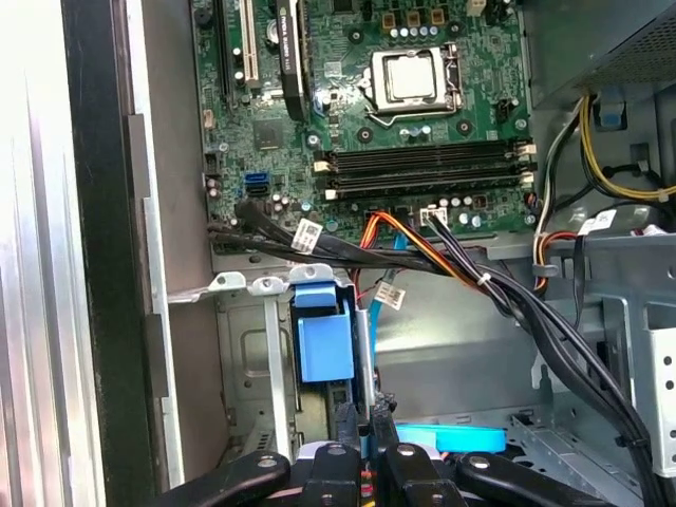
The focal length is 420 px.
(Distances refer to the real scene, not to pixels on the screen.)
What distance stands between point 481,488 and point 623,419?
14.5 cm

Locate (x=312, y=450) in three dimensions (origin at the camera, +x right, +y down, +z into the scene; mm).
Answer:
(-7, 55, 119)

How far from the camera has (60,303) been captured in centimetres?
32.3

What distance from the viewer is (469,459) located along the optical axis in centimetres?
10.8

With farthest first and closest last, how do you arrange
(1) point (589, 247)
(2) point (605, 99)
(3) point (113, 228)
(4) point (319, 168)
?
(2) point (605, 99) > (4) point (319, 168) > (1) point (589, 247) > (3) point (113, 228)

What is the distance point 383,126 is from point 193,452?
24.8 centimetres

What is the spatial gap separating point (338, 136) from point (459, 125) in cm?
9.2

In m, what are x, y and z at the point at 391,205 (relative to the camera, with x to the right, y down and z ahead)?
(0.039, -0.039, 0.306)

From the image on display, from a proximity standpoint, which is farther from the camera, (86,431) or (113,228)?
(86,431)

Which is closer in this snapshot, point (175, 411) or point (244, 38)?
point (175, 411)

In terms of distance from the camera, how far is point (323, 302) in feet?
0.55

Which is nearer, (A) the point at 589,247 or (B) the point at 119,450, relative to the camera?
(B) the point at 119,450

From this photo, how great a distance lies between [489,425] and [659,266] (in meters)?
0.18

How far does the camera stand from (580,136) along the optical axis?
298 millimetres

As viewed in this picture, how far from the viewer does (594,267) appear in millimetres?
253

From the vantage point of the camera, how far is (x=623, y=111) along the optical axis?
1.073 feet

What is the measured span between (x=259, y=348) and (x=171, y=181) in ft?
0.48

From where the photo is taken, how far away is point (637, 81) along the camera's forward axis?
285 millimetres

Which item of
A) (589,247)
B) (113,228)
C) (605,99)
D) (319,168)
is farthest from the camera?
(605,99)

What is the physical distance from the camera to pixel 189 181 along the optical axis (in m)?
0.27

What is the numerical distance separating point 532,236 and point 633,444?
0.17 m

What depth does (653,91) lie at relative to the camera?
0.31m

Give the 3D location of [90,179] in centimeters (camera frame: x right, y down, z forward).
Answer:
(-9.0, -2.9, 15.0)
